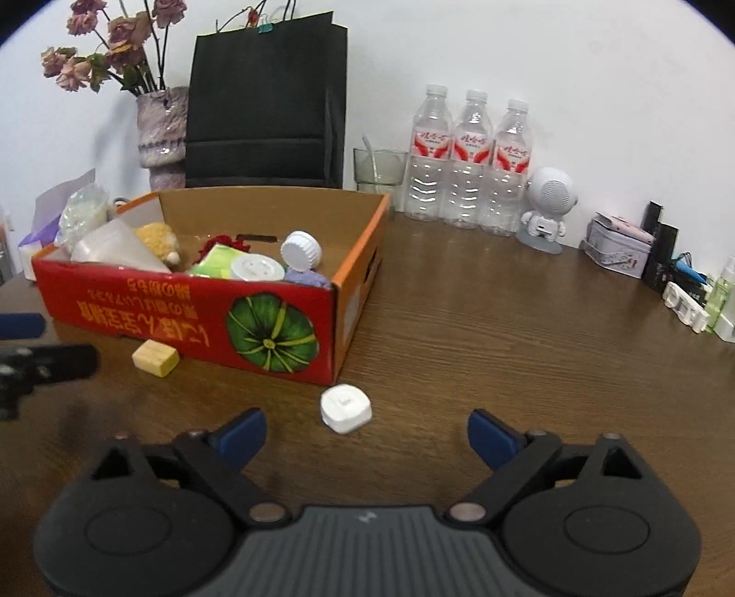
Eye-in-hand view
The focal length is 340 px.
The camera sees point 426,427 at a depth of 7.6 inches.
The picture puts point 620,355 at a depth of 10.4 inches.
Of point 316,175 and point 456,424, the more remote from the camera is point 316,175.
The camera sees point 614,193 at a depth of 18.0 inches.
The z-distance from the camera to point 112,241 is 8.5 inches.
